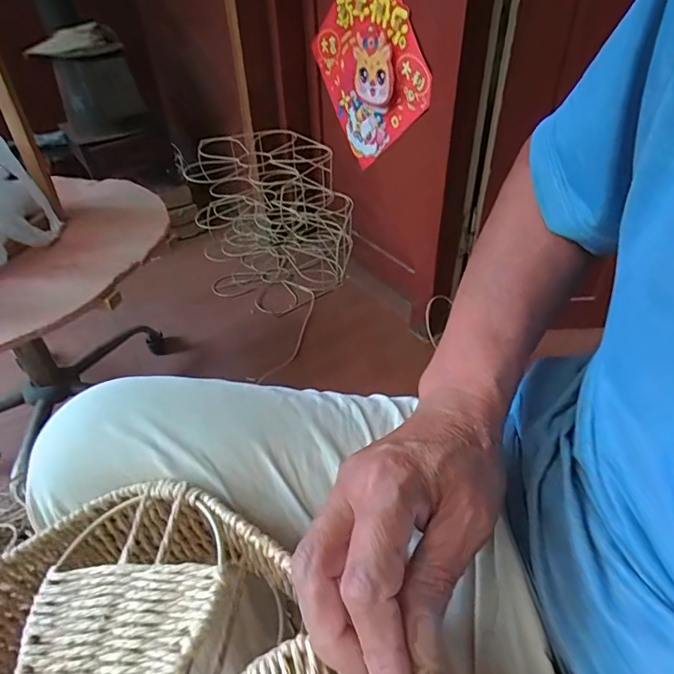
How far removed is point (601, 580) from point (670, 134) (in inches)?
8.70

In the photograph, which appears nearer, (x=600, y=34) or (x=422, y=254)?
(x=600, y=34)

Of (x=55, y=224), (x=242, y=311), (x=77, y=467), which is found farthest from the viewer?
(x=242, y=311)

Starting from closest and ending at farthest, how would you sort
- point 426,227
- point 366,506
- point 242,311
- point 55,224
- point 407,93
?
point 366,506
point 55,224
point 407,93
point 426,227
point 242,311

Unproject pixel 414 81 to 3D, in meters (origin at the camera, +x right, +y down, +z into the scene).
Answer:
(0.154, -0.508, 0.937)

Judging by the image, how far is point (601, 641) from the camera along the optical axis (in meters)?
0.220

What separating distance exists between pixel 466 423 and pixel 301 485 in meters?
0.121

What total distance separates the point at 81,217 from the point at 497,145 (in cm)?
73.4

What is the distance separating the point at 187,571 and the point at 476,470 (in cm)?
16.3

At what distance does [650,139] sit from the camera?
24.2 cm

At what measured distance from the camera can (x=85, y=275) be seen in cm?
62.2

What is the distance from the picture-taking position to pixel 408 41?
0.918 meters

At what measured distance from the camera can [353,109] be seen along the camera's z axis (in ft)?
3.734

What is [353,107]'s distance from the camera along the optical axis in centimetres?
114.0

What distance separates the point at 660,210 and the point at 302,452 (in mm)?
250

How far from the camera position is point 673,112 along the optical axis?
0.225 meters

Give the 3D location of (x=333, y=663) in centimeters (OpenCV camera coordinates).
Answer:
(-0.1, 14.2, 20.6)

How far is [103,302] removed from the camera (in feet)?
1.962

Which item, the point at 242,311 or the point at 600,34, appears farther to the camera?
the point at 242,311

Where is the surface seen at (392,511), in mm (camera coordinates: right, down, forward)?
(25, 78, 212)

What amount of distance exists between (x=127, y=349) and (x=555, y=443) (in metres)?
0.912

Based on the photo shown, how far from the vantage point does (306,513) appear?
310mm

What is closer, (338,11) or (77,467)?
(77,467)
